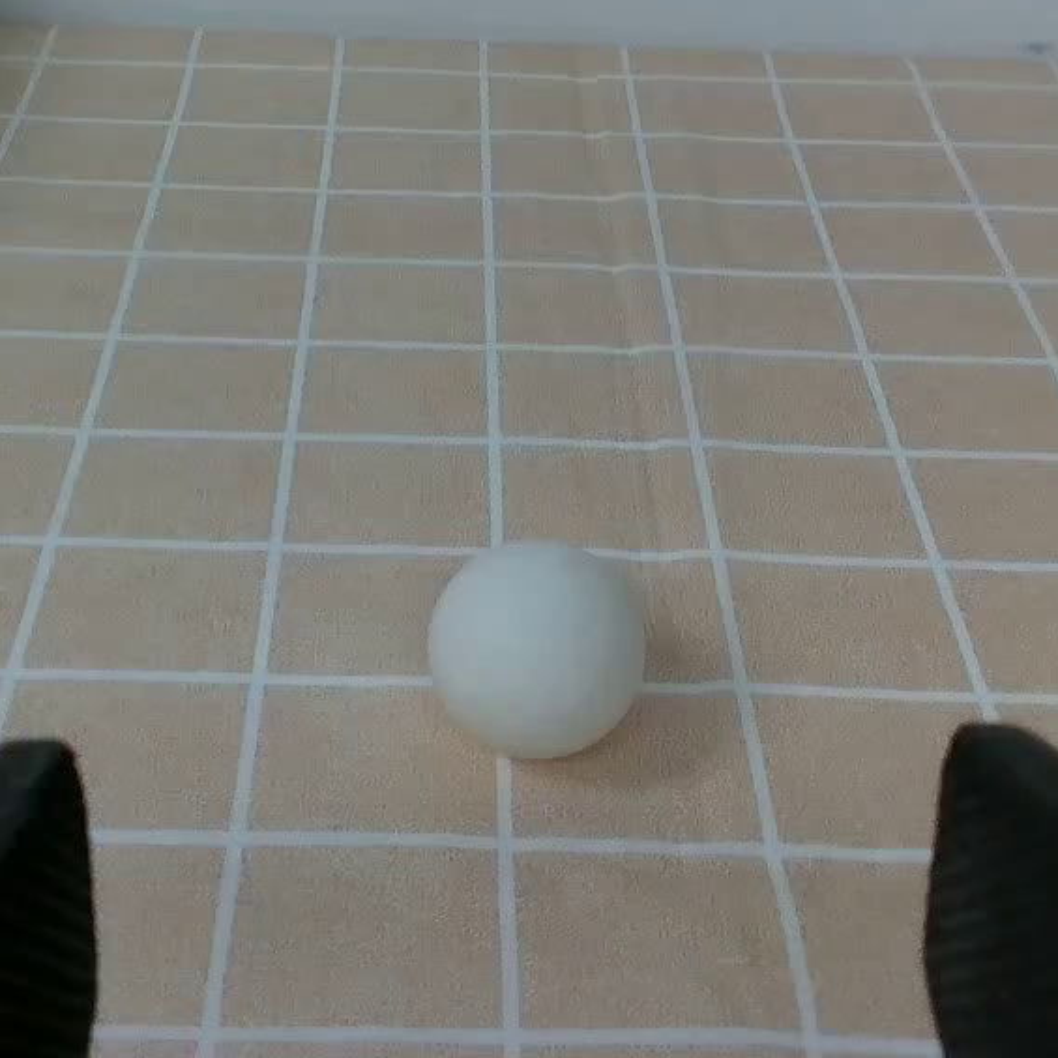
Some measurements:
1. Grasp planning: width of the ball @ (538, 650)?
4.0 cm
